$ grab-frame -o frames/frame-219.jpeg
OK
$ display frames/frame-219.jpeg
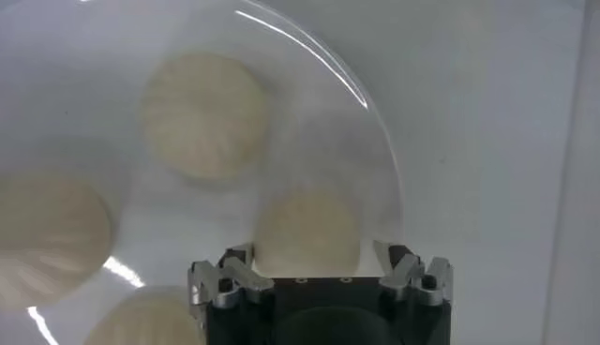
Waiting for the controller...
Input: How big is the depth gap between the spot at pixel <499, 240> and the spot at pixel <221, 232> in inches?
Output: About 2.3 in
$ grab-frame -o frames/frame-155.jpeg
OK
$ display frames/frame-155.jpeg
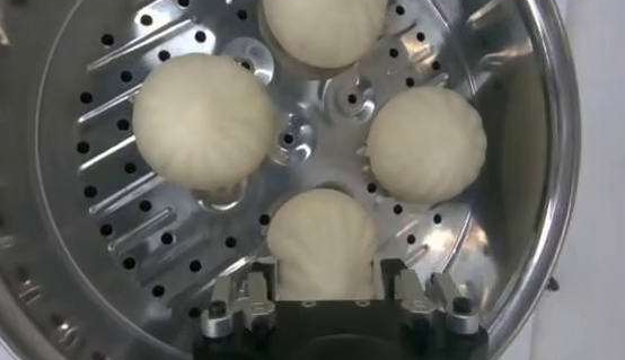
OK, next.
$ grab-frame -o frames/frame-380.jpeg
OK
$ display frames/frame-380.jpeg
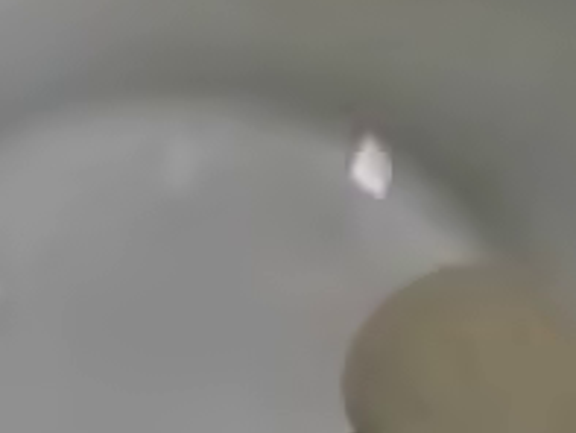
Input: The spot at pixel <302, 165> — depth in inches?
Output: About 16.2 in
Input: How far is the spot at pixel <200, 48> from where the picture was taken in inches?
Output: About 16.6 in
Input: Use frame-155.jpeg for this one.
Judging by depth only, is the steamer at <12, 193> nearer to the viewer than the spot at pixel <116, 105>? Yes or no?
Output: Yes
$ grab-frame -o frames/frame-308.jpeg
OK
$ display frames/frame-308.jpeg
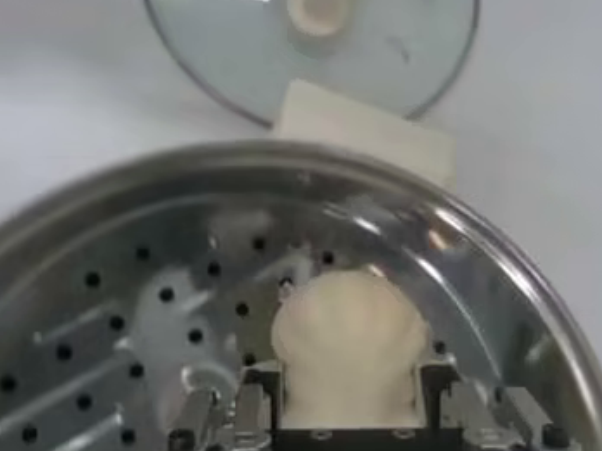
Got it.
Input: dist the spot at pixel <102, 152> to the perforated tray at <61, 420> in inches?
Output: About 8.6 in
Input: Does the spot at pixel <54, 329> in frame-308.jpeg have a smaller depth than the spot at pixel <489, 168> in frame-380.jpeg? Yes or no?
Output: Yes
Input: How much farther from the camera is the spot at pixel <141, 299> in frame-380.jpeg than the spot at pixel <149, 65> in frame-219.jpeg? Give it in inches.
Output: 8.2 in
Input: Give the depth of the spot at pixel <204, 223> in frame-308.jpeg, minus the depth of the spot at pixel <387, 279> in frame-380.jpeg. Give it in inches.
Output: -5.8 in
